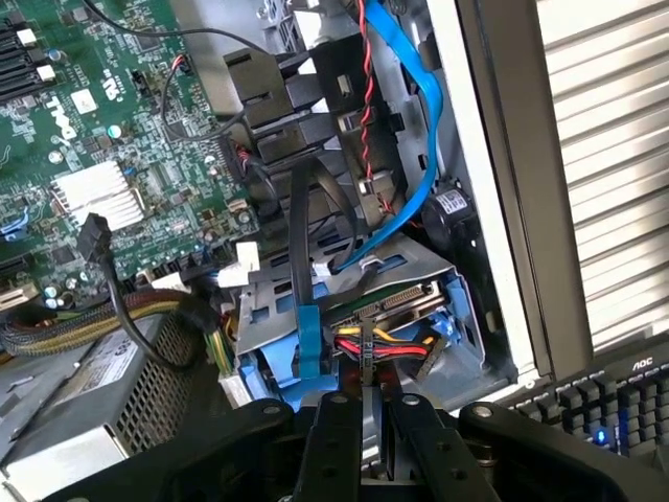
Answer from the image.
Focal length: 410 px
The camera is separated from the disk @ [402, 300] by 20.2 centimeters.
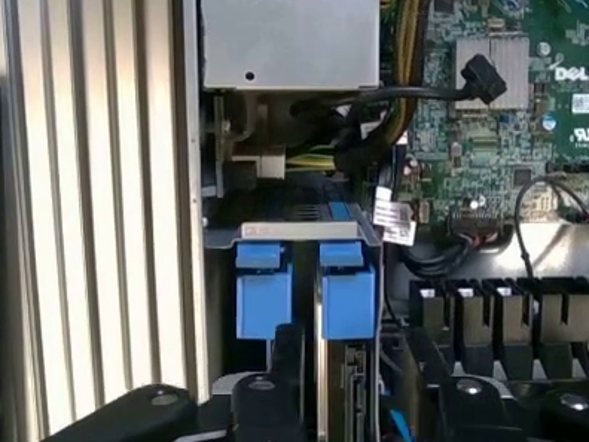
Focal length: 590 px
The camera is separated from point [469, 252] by 36.4 centimeters.
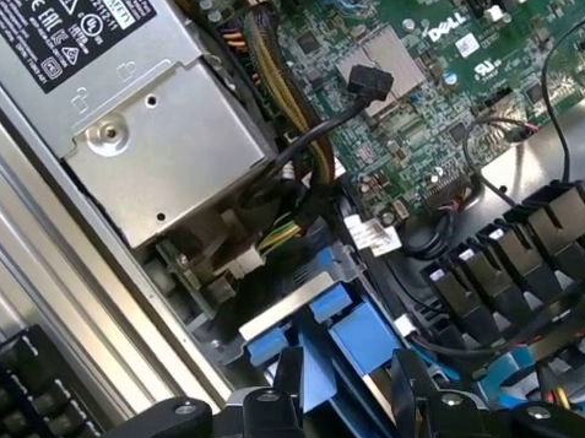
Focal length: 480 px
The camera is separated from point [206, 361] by 18.8 centimeters.
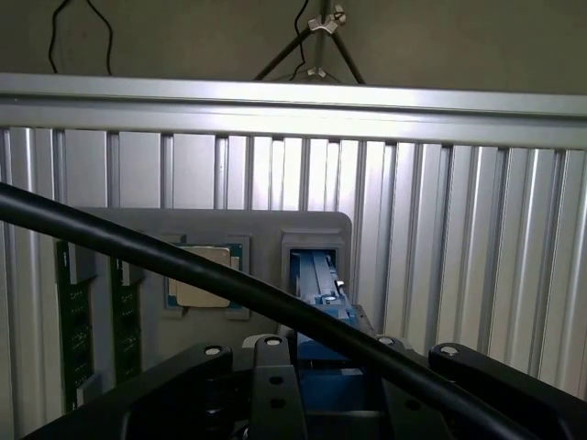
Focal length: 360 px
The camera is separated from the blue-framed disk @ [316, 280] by 17.1 centimeters.
